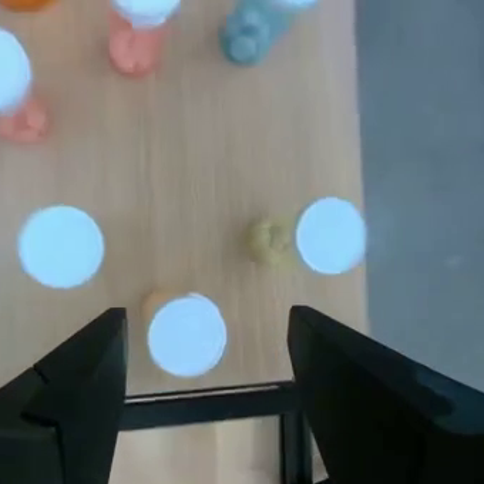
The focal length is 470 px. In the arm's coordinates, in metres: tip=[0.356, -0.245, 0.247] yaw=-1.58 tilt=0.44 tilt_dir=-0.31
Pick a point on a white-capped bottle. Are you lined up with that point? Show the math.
White-capped bottle: pixel (188, 338)
Where the gripper would land: (188, 319)
Gap right in the image ≈ 0.000 m
Gap up in the image ≈ -0.006 m
Image right, in the arm's axes = (cos(yaw), sin(yaw)) = (cos(-1.58), sin(-1.58)) = (-0.009, -1.000)
Image up, in the arm's axes = (-sin(yaw), cos(yaw)) = (1.000, -0.009)
Move = gap right × image right + gap up × image up = 0.000 × (-0.009, -1.000) + (-0.006) × (1.000, -0.009) = (-0.006, 0.000) m
Goal = tip + move = (0.356, -0.245) + (-0.006, 0.000) = (0.350, -0.245) m
Distance to move = √((-0.006)² + 0.000²) = 0.006 m
Lined up (within 0.02 m)? 0.006 < 0.02, so yes
